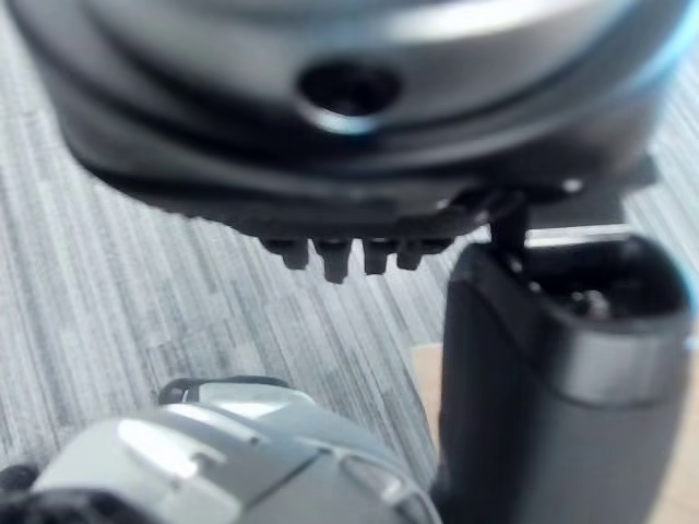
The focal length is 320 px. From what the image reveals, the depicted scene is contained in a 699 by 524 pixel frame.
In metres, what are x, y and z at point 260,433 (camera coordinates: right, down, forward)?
(-0.035, 0.050, 0.110)

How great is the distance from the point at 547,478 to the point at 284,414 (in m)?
0.15

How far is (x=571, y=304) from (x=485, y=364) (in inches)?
0.60

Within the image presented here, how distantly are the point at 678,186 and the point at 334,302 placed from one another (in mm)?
1000

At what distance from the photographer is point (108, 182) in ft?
0.20

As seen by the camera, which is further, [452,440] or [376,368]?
[376,368]

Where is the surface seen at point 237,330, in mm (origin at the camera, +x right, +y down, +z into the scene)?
(-202, 73, 518)

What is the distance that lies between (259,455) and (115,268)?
533 mm

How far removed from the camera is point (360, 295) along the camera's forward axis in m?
0.58

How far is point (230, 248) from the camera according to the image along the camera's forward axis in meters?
0.54

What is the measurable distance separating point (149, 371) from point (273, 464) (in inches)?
19.10

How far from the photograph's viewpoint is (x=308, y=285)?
1.839 ft

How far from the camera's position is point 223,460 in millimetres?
91

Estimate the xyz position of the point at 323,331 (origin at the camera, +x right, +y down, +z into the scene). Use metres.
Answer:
(-0.069, 0.080, 0.550)

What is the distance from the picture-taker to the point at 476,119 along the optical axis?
4.1 centimetres

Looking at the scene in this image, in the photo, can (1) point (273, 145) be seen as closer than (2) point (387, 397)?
Yes

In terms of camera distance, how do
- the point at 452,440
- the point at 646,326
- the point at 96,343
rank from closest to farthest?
the point at 646,326 → the point at 452,440 → the point at 96,343

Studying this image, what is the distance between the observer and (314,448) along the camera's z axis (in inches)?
4.39

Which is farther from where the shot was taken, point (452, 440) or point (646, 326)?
point (452, 440)

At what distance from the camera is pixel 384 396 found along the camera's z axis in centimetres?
55.1

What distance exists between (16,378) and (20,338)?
53 millimetres

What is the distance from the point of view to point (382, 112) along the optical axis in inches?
1.66

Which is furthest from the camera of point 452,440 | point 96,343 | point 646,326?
point 96,343
